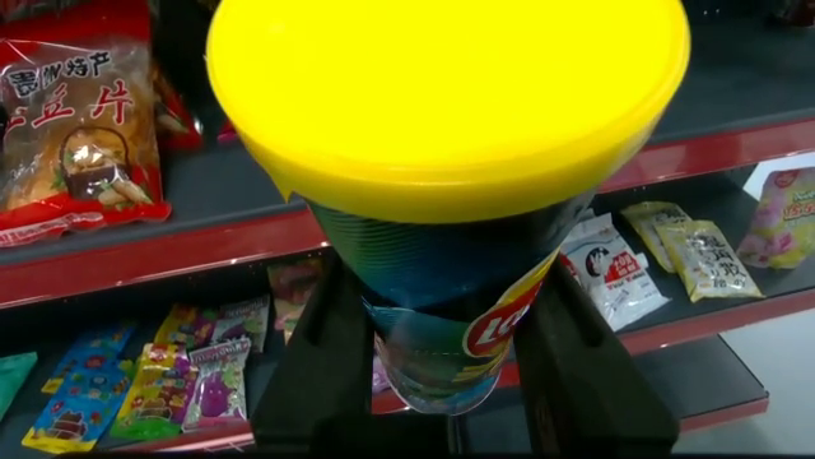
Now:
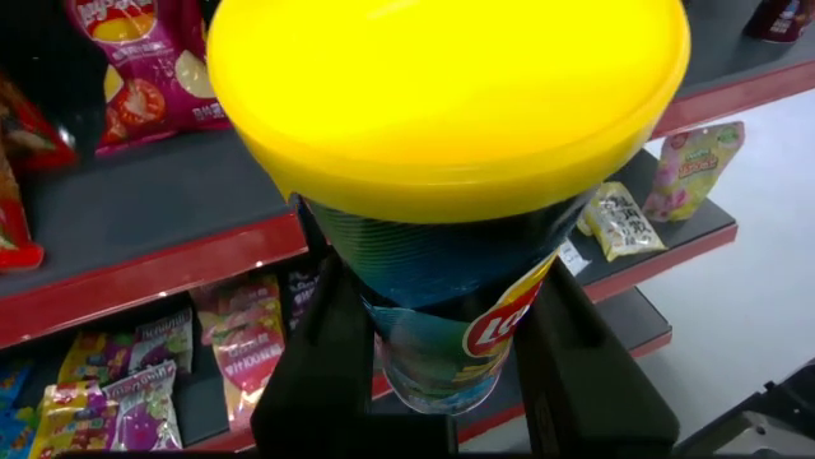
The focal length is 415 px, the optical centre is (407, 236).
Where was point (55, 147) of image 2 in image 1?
[188, 131]
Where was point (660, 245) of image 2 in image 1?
[756, 292]
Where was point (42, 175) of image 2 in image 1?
[177, 151]
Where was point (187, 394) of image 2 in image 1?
[256, 371]
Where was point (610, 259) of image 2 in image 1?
[694, 300]
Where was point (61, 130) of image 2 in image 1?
[195, 119]
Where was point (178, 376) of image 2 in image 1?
[251, 354]
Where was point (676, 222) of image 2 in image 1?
[779, 270]
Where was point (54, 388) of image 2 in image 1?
[150, 346]
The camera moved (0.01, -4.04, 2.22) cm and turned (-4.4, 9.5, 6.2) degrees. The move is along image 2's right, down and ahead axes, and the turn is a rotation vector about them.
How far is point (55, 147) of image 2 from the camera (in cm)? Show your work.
Same point in image 1: (188, 131)
Lens distortion: small
With the camera's turn undone = (188, 131) rotated by (4.4, -9.5, -6.2) degrees = (70, 114)
Disparity in y = 114 - 147 = -33 px
Pixels from centre = 114 - 236 = -122 px
Depth = (focal length * move down - pixels from centre * move ahead) / disparity = (415 * (-4.04) - (-122) * 2.22) / (-33) = (-1676.6 - (-270.84)) / (-33) = -1405.76 / (-33) = 42.6 cm
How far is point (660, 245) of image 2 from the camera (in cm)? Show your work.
Same point in image 1: (756, 292)
Lens distortion: small
With the camera's turn undone = (756, 292) rotated by (4.4, -9.5, -6.2) degrees = (653, 225)
Disparity in y = 225 - 245 = -20 px
Pixels from centre = 225 - 236 = -11 px
Depth = (focal length * move down - pixels from centre * move ahead) / disparity = (415 * (-4.04) - (-11) * 2.22) / (-20) = (-1676.6 - (-24.42)) / (-20) = -1652.18 / (-20) = 82.6 cm
